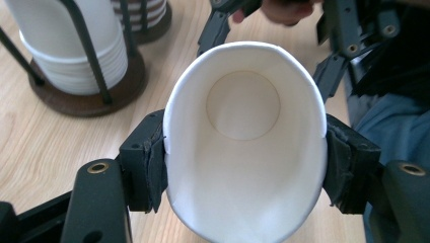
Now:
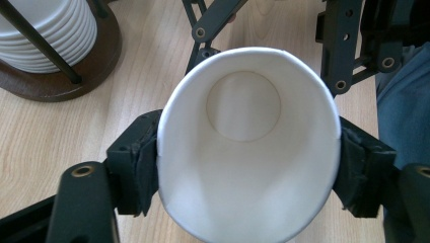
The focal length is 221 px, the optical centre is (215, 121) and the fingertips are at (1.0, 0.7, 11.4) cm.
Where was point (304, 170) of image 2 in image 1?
[297, 168]
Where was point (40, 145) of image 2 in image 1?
[68, 153]
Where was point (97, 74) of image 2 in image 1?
[124, 98]
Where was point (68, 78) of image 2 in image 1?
[101, 99]
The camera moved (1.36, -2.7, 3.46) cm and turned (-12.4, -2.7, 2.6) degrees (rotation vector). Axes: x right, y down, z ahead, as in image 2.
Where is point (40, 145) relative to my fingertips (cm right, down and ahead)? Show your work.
Same point in image 1: (68, 153)
Lens distortion: small
With the camera's turn undone = (68, 153) rotated by (12.4, 2.7, -2.6) degrees = (84, 111)
Parallax in x = 84 - 40 = 44 px
Pixels from centre = 84 - 215 = -131 px
Depth = (focal length * move right - pixels from centre * move ahead) / parallax = (221 * 1.36 - (-131) * 3.46) / 44 = (300.56 - (-453.26)) / 44 = 753.82 / 44 = 17.1 cm
Right of the camera ~ -13.7 cm
Down from the camera ~ 1.9 cm
From the fingertips = (right, down, depth) - fingertips = (-13.7, 1.9, 17.1) - (1.0, 0.7, 11.4) = (-14.7, 1.2, 5.7) cm
Between the fingers? no
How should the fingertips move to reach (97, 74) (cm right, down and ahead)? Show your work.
Same point in image 1: (124, 98)
Lens distortion: small
With the camera's turn undone = (124, 98) rotated by (12.4, 2.7, -2.6) degrees = (130, 53)
Parallax in x = 130 - 97 = 33 px
Pixels from centre = 130 - 215 = -85 px
Depth = (focal length * move right - pixels from centre * move ahead) / parallax = (221 * 1.36 - (-85) * 3.46) / 33 = (300.56 - (-294.1)) / 33 = 594.66 / 33 = 18.0 cm
Right of the camera = (x - centre x) * depth / focal length = (97 - 215) * 18.0 / 221 = -9.6 cm
Down from the camera = (y - centre y) * depth / focal length = (74 - 121) * 18.0 / 221 = -3.8 cm
From the fingertips = (right, down, depth) - fingertips = (-9.6, -3.8, 18.0) - (1.0, 0.7, 11.4) = (-10.6, -4.5, 6.6) cm
Between the fingers? no
